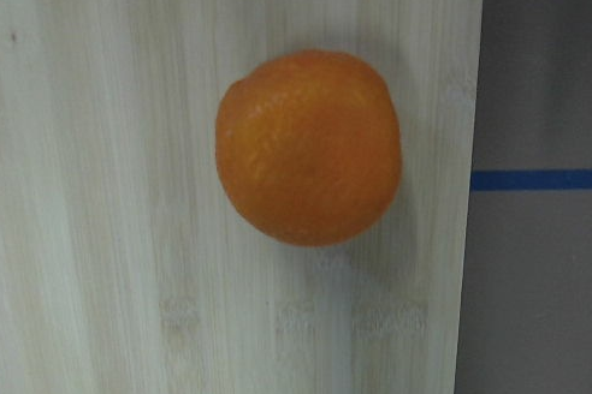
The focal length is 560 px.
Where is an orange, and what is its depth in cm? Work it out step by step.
Position in the image: (309, 151)
Opposite edges: (216, 154), (398, 142)
Size in the image = √((398 − 216)² + (154 − 142)²) = 182 px
Actual size ≈ 6.6 cm
Distance from the camera = focal length × actual size / size in the image = 560 × 6.6 / 182 = 20.3 cm
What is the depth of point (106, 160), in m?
0.254
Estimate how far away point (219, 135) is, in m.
0.203
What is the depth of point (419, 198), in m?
0.264
